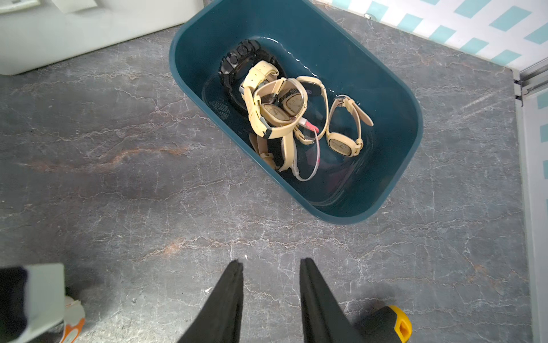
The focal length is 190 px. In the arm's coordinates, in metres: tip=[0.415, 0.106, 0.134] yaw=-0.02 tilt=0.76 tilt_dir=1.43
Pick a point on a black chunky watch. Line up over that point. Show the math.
Black chunky watch: pixel (240, 59)
Going straight down, the gripper lands at: (257, 248)
Gap right in the picture: about -0.028 m
Gap up in the picture: about 0.180 m
Picture right, in the arm's axes = (cos(yaw), sin(yaw)) = (cos(-0.02), sin(-0.02)) = (1.000, -0.020)
Picture up, in the arm's axes = (-sin(yaw), cos(yaw)) = (0.020, 1.000)
Move = gap right * picture right + gap up * picture up = -0.028 * (1.000, -0.020) + 0.180 * (0.020, 1.000) = (-0.024, 0.181) m
Goal = tip + move = (0.415, 0.106) + (-0.024, 0.181) = (0.391, 0.287) m
Length of the move = sqrt((-0.024)^2 + 0.181^2) = 0.183 m
Lined up before the move (within 0.02 m)? 0.183 >= 0.02, so no
